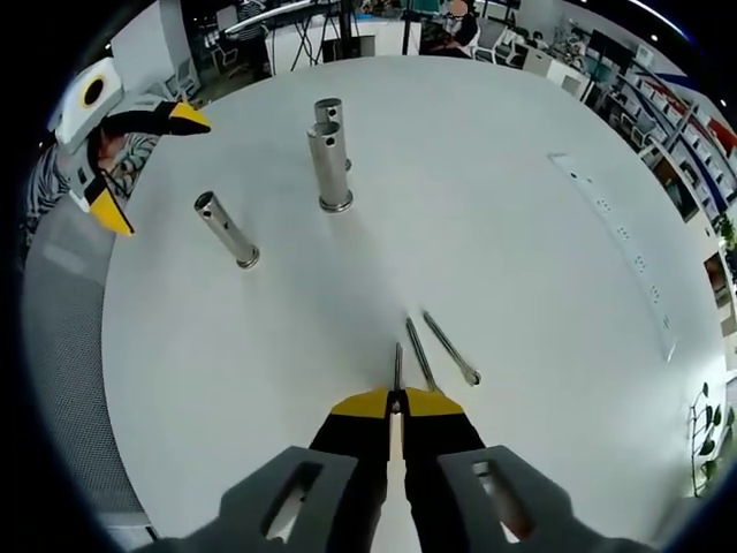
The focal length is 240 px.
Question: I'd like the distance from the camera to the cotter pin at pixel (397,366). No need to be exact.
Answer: The z-distance from the camera to the cotter pin at pixel (397,366) is 0.13 m.

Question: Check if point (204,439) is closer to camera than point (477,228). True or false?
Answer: True

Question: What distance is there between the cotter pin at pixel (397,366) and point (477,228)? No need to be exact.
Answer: Straight-line distance, the cotter pin at pixel (397,366) to point (477,228): 0.11 m.

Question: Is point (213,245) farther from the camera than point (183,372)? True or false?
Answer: True

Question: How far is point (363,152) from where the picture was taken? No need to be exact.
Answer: In this image, the depth of point (363,152) is roughly 0.20 m.

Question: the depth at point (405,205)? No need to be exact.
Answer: Seen from the camera, point (405,205) lies at a depth of 0.18 m.

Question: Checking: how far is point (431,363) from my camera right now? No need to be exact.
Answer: Along the camera's viewing axis, point (431,363) is 0.13 m out.

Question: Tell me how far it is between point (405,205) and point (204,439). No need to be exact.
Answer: The distance of point (405,205) from point (204,439) is about 0.22 m.

